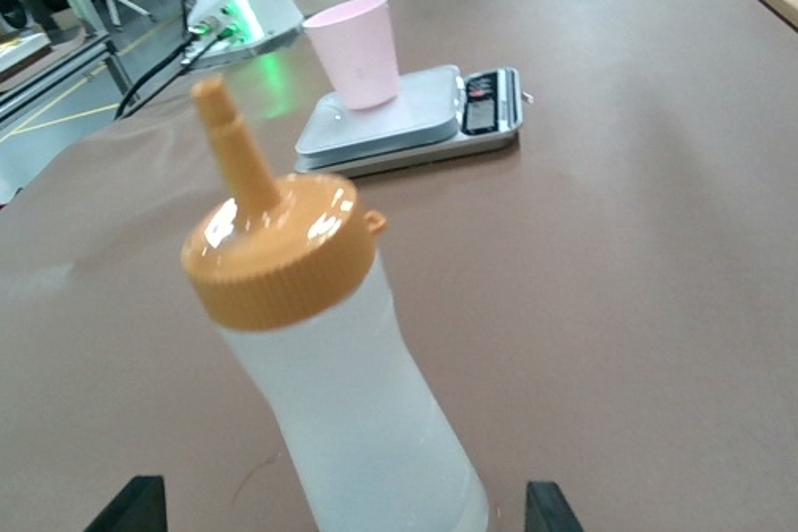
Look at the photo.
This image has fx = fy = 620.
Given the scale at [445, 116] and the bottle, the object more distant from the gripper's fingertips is the scale.
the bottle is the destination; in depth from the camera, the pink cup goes closer
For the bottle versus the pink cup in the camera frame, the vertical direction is down.
